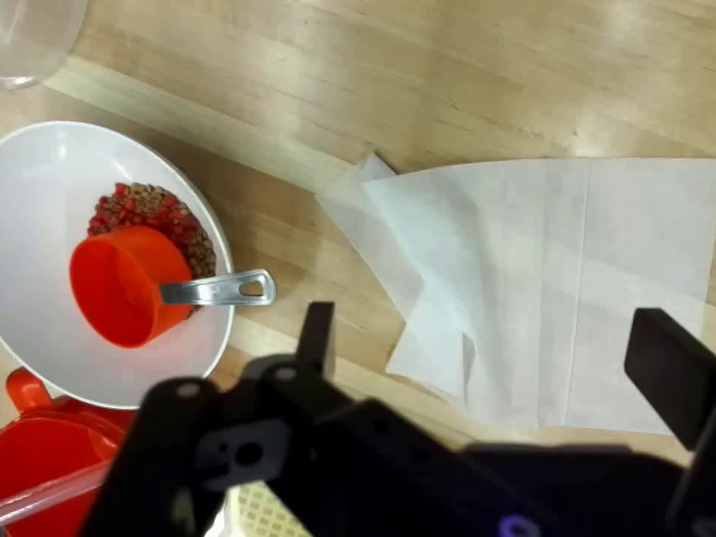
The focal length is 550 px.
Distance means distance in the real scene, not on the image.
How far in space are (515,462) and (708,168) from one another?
0.28 metres

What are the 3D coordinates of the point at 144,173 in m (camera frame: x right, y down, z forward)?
(-0.134, -0.060, 0.354)

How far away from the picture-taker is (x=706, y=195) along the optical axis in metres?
0.30

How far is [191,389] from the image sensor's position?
10.8 cm

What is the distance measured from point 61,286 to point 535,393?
0.33m

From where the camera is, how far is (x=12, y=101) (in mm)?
389

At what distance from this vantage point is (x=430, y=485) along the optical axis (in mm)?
77

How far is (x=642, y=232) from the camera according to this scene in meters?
0.32

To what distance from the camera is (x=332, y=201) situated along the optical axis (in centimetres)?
35.6

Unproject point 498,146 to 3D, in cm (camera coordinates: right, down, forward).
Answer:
(8.3, -7.2, 32.0)

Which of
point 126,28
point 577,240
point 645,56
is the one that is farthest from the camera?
point 126,28

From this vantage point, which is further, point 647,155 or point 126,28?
point 126,28

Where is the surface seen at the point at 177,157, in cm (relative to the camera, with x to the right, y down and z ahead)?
(-12.0, -7.4, 37.3)

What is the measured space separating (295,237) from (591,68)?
20.6 cm

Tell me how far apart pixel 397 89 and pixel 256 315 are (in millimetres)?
184

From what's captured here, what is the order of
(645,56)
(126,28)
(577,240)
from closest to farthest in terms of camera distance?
1. (645,56)
2. (577,240)
3. (126,28)

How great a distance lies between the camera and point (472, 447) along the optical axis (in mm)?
99

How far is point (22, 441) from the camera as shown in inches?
15.46

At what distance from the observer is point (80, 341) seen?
0.39 metres

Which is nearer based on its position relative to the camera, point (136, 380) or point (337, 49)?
point (337, 49)

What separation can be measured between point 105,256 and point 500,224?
10.20 inches

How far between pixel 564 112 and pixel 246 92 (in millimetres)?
193

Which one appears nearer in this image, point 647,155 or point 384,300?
point 647,155
